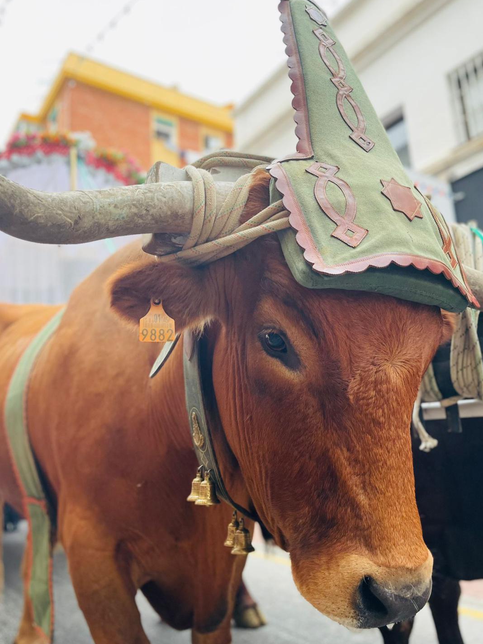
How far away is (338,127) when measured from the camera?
1.65 meters

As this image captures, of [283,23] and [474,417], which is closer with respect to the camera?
[283,23]

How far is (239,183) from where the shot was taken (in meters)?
1.67

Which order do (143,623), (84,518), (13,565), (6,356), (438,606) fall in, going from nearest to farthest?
1. (84,518)
2. (438,606)
3. (6,356)
4. (143,623)
5. (13,565)

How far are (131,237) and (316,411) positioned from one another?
4.06 metres

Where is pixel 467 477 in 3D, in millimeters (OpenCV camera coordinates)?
(861, 594, 2233)

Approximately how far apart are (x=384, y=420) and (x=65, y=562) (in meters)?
5.26

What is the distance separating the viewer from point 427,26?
9.47 metres

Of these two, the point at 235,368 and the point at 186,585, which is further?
the point at 186,585

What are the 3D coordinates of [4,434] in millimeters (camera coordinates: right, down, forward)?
(-1222, 580, 2991)

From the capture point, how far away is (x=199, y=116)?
21.2 metres

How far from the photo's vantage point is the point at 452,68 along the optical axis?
8958 millimetres

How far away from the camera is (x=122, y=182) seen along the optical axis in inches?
228

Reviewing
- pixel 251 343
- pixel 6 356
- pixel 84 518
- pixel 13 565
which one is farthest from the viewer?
pixel 13 565

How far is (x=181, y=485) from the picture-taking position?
6.74 ft

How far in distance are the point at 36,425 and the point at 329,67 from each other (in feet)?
6.18

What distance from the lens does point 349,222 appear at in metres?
1.45

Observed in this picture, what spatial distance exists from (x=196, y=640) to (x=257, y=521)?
0.80 metres

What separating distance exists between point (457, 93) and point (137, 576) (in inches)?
356

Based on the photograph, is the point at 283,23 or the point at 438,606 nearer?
the point at 283,23

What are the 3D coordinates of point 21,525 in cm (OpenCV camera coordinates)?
(-301, 278, 792)

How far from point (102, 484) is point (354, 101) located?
153 centimetres

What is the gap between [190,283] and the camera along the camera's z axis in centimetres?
168
